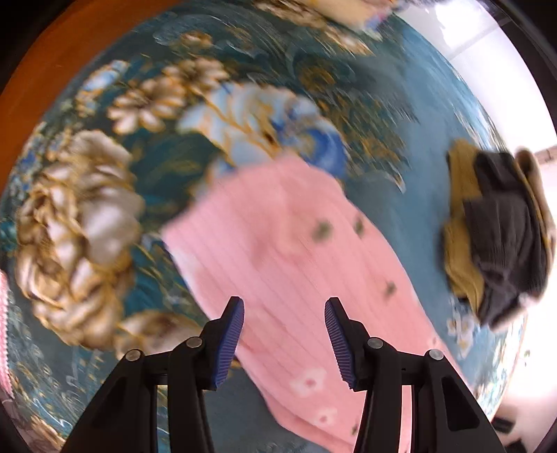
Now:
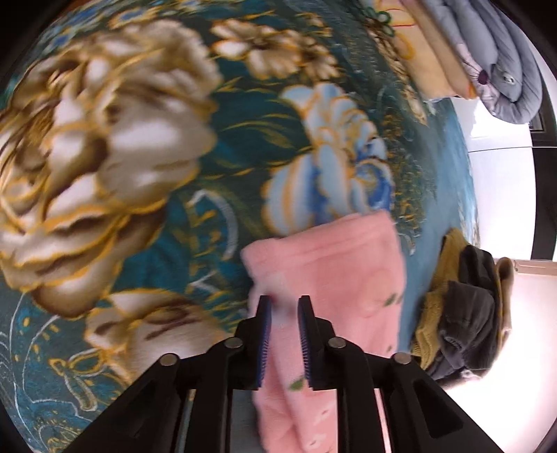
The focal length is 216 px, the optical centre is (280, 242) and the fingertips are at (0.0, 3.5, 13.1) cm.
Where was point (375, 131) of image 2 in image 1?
[294, 95]
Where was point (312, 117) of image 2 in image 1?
[214, 127]
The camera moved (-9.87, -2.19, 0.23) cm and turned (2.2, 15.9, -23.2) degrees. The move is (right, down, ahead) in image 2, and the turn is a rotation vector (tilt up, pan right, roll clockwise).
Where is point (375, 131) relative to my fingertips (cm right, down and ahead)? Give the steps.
Match in image 1: (294, 95)
Lens distortion: large, but it has little effect on this depth
Without the rotation = (294, 95) rotated by (-2.2, -15.9, 23.2) degrees = (289, 114)
Shift in x = 289 - 375 = -86 px
Pixels from centre = 289 - 280 = 9 px
Depth = (focal length * move right - pixels from centre * move ahead) / shift = (216 * (-9.87) - 9 * 0.23) / (-86) = (-2131.92 - 2.07) / (-86) = -2133.99 / (-86) = 24.8 cm
Right of the camera: about 13.1 cm
Down from the camera: about -15.4 cm
Offset = (right, down, depth) - fingertips = (13.1, -15.4, 24.8) - (0.0, 3.5, 13.1) = (13.1, -18.9, 11.7) cm
Would the fingertips close on that exact spot? no
